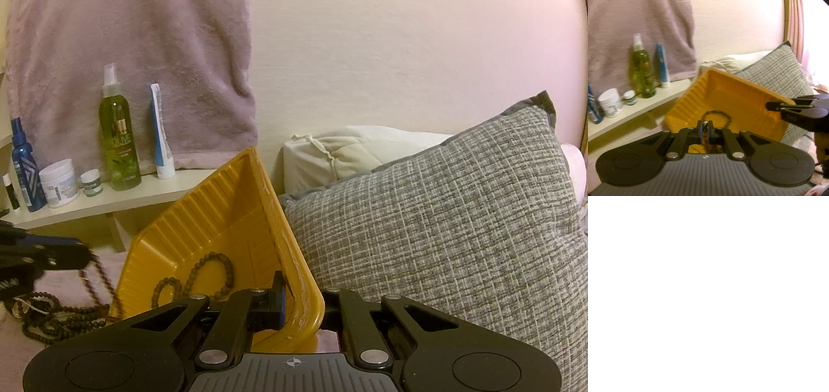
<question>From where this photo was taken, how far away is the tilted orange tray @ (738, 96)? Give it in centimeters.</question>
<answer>Roughly 30.9 centimeters.</answer>
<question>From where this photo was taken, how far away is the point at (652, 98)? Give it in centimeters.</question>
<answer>Roughly 28.9 centimeters.</answer>
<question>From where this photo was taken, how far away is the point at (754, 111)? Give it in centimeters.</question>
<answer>Roughly 27.0 centimeters.</answer>
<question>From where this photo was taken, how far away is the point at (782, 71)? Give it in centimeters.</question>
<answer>Roughly 32.7 centimeters.</answer>
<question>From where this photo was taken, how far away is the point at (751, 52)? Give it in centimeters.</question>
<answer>Roughly 75.2 centimeters.</answer>
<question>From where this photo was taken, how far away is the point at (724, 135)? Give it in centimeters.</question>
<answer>Roughly 8.6 centimeters.</answer>
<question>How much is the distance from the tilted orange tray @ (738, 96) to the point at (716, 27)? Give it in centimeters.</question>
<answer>Roughly 36.1 centimeters.</answer>
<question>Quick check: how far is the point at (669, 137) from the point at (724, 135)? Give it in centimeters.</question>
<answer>Roughly 4.5 centimeters.</answer>
